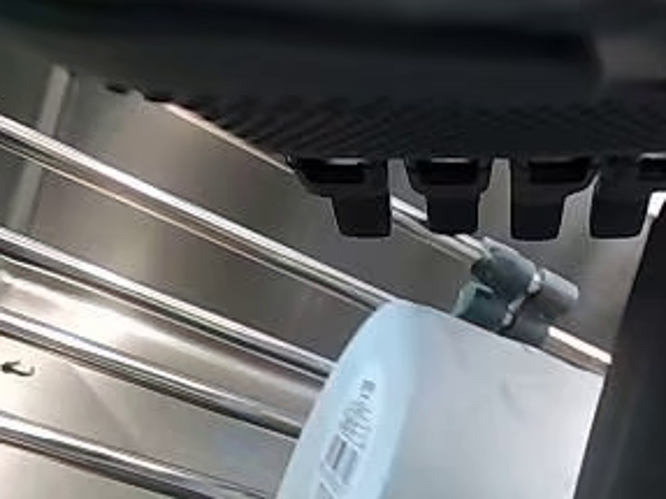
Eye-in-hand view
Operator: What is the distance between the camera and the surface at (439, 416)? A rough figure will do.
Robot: Its depth is about 0.10 metres.
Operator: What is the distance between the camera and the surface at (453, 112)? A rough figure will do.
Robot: Its depth is about 0.06 metres.
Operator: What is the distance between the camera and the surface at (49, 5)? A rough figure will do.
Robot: Its depth is about 0.06 metres.
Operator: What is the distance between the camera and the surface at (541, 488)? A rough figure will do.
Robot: Its depth is about 0.10 metres.
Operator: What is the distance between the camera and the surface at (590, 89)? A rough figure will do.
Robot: Its depth is about 0.06 metres.
